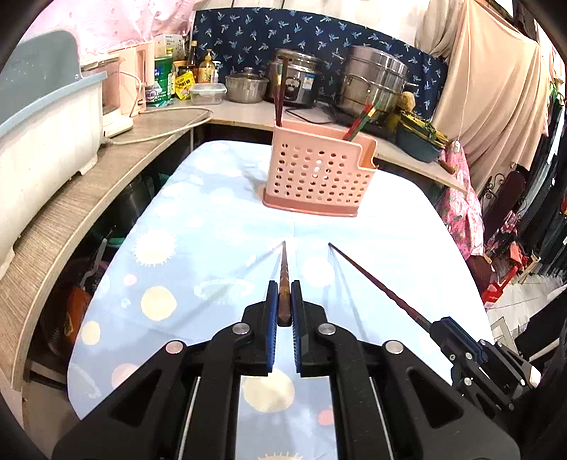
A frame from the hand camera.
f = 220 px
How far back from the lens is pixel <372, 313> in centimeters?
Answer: About 26.5 cm.
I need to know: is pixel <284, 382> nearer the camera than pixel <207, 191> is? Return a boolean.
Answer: True
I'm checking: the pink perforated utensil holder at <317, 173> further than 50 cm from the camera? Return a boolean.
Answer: False
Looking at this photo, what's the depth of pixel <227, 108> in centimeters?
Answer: About 70.5 cm.
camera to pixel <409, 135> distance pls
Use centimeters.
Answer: About 71.1 cm.
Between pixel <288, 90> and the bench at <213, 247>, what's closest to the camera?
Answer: The bench at <213, 247>.
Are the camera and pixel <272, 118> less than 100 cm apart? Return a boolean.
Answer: True
